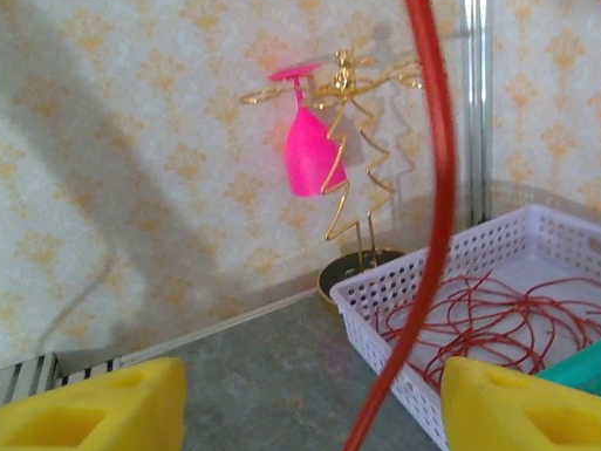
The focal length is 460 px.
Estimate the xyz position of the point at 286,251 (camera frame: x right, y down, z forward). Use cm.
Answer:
(-2.2, 4.1, 74.1)

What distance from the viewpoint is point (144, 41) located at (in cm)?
56.2

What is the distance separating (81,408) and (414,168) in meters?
0.737

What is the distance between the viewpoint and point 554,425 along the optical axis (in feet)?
0.234

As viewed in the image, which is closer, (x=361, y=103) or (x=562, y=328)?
(x=562, y=328)

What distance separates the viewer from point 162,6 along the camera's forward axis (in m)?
0.554

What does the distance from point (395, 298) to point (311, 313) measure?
0.411ft

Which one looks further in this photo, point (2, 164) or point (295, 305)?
point (295, 305)

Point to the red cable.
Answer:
[438, 164]

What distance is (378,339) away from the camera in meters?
0.455

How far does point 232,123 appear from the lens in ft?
2.089

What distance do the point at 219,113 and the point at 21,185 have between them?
26.4 centimetres

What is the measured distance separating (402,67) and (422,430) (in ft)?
1.637

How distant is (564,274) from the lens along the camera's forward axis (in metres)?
0.607

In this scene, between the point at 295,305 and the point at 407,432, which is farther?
the point at 295,305

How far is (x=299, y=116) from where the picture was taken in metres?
0.620

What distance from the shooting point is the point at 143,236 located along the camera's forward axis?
2.145ft

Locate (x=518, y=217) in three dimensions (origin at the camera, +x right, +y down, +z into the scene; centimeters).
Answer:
(30.3, -1.2, 62.5)
